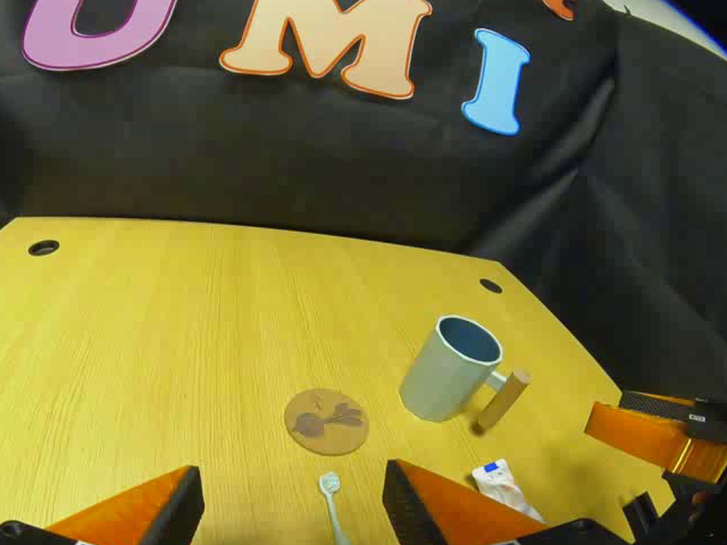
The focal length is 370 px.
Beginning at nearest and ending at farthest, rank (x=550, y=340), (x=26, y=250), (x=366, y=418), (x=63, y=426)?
1. (x=63, y=426)
2. (x=366, y=418)
3. (x=26, y=250)
4. (x=550, y=340)

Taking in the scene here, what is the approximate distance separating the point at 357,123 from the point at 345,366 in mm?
516

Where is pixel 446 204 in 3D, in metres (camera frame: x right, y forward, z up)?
(0.191, 0.796, 0.174)

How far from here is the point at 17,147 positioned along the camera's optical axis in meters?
0.390

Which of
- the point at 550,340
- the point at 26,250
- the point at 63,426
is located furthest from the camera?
the point at 550,340

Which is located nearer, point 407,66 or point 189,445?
point 189,445

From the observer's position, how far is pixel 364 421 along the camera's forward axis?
1.004 ft

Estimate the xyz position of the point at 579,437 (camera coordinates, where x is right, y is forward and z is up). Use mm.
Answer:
(288, 357, -217)

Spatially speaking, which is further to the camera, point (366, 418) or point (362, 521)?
point (366, 418)

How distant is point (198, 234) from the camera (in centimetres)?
57.3

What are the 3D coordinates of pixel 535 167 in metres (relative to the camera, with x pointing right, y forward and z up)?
(0.438, 0.809, 0.306)

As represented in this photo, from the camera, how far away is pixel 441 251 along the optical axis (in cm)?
80.2

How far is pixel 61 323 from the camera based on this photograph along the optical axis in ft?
0.968

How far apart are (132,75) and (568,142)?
0.971 metres

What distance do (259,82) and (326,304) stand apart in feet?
1.497

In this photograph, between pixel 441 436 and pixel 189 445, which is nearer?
pixel 189 445

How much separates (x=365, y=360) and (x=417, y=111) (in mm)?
561

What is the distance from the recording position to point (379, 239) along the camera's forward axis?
801 millimetres

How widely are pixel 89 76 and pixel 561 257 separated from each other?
1.143 meters

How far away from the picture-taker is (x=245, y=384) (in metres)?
0.309

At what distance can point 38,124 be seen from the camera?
39.1 cm

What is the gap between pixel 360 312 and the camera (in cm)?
47.9

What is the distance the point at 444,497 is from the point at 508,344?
1.464 feet
